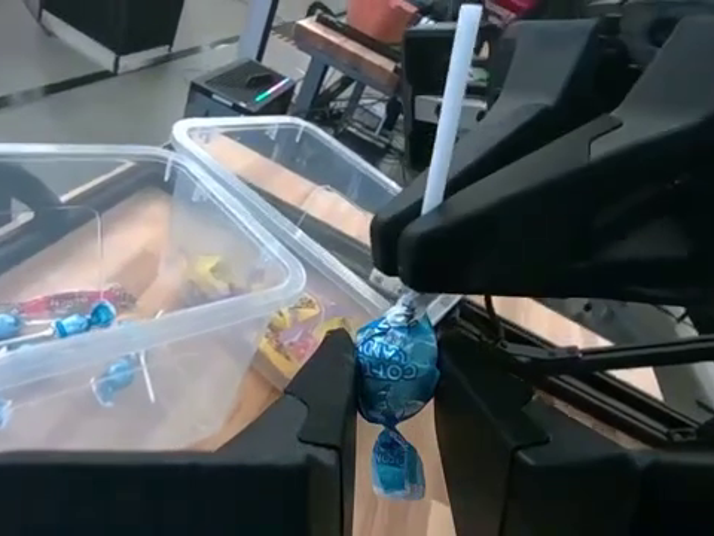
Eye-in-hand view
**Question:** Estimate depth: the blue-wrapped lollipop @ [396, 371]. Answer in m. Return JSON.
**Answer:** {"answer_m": 0.091}

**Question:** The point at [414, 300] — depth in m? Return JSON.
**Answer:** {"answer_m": 0.096}

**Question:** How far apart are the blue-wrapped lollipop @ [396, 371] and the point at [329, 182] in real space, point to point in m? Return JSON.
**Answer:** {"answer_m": 0.481}

